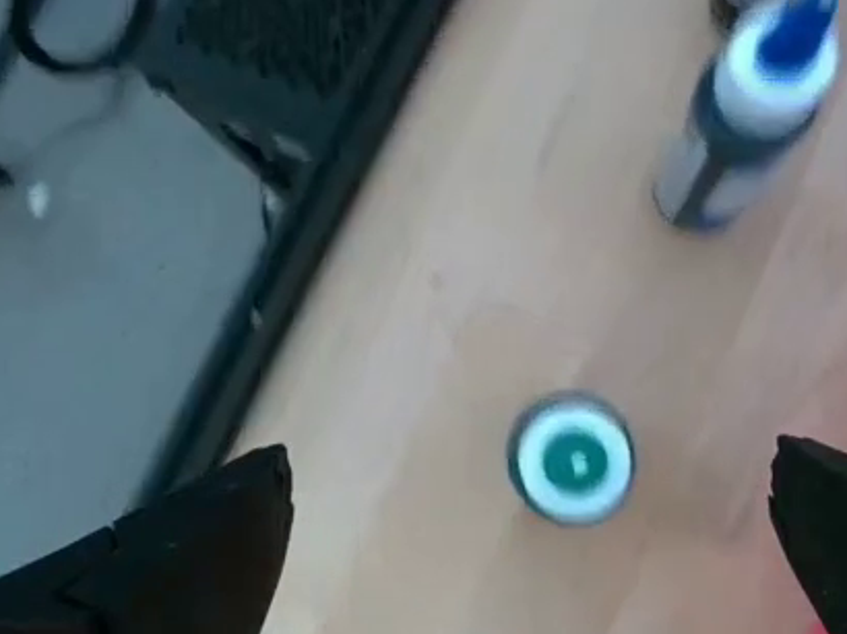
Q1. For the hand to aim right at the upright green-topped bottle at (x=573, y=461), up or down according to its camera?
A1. down

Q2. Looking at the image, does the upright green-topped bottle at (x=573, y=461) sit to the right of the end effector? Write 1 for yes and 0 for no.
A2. 1

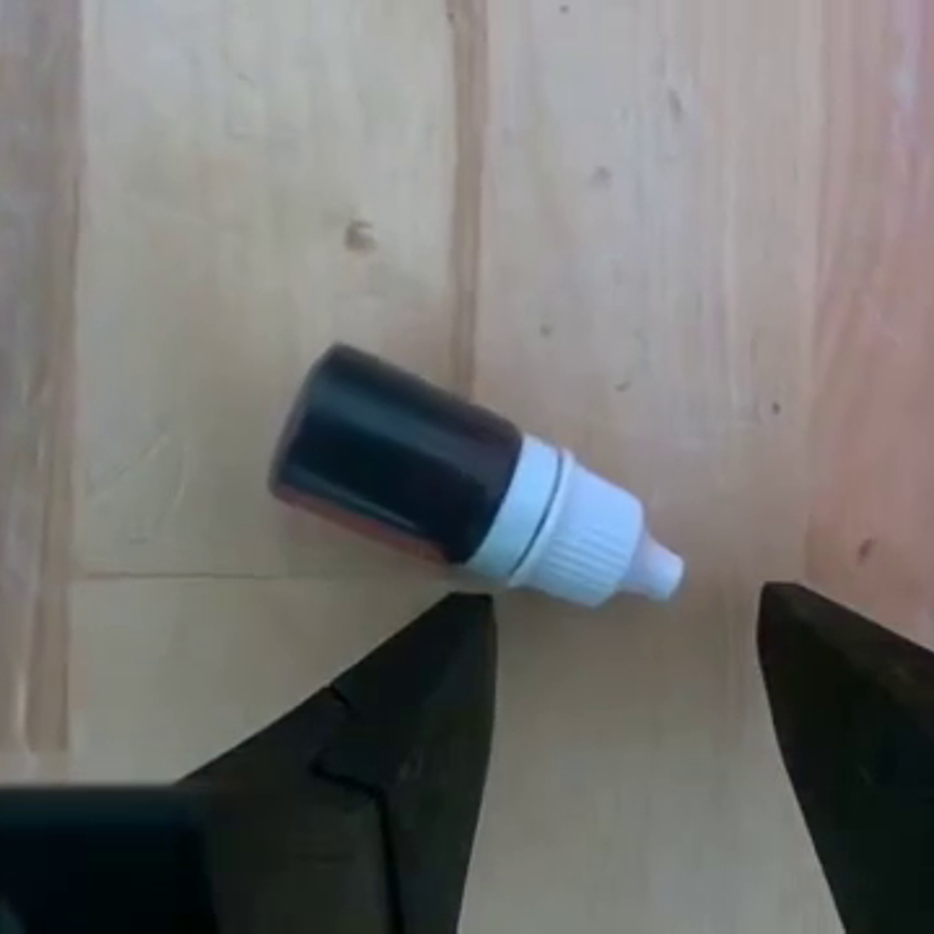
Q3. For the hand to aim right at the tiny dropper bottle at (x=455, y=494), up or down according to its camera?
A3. up

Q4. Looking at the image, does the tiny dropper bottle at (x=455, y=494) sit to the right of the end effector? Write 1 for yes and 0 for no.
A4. 0

